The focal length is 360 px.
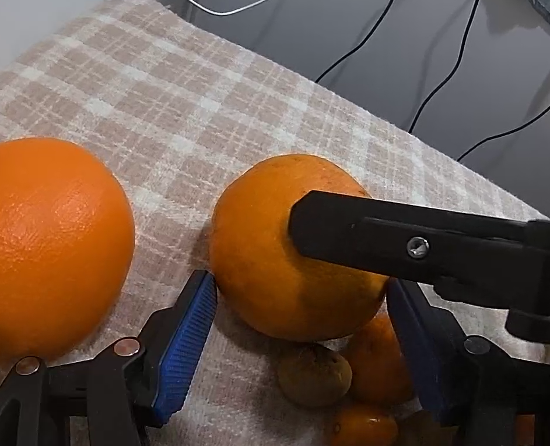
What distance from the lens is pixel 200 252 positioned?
0.149 meters

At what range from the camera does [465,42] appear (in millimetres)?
351

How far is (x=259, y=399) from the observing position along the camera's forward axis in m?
0.124

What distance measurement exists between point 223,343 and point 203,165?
87 mm

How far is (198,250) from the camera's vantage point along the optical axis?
0.490 ft

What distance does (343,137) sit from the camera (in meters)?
0.230

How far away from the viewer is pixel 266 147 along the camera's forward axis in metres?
0.197

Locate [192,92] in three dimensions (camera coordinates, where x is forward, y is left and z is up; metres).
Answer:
(0.199, 0.050, 0.076)

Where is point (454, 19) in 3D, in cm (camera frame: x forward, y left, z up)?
(33.3, -21.0, 23.7)

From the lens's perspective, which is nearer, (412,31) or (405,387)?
(405,387)

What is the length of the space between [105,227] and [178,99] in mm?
121

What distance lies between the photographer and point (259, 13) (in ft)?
1.266

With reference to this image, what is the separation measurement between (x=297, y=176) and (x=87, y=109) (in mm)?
121

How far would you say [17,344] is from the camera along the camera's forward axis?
70mm

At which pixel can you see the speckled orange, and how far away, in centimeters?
(268, 256), 10.6 centimeters

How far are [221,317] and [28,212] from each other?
0.084m

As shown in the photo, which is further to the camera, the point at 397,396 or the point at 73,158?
the point at 397,396

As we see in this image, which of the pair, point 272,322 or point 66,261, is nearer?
point 66,261
